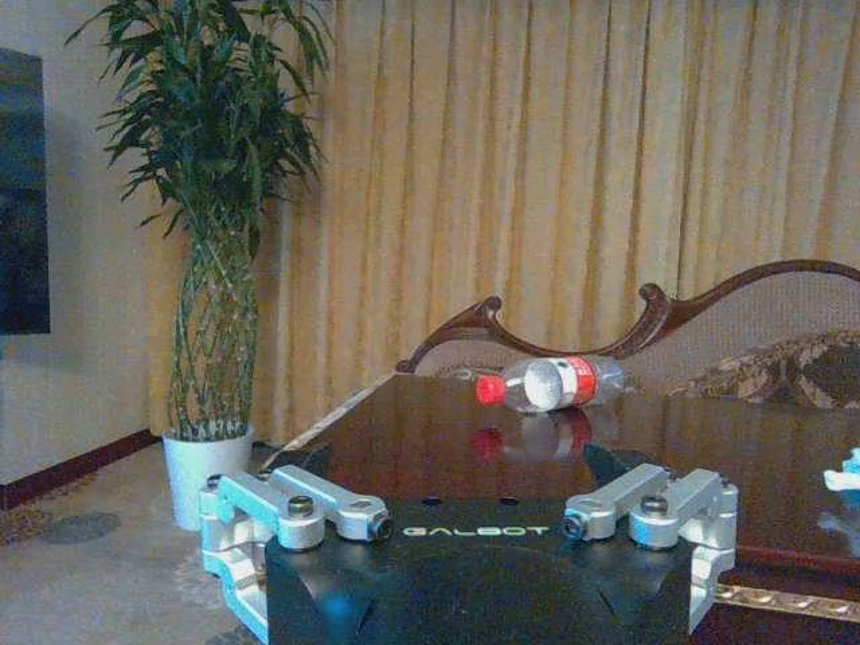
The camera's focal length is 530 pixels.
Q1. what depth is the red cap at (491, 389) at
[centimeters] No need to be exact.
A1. 58 cm

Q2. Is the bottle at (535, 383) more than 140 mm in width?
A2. no

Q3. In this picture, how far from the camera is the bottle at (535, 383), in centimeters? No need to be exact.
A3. 63 cm

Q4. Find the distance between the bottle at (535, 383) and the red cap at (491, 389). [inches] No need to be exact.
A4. 3 in

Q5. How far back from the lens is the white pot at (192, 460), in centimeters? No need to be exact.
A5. 188 cm

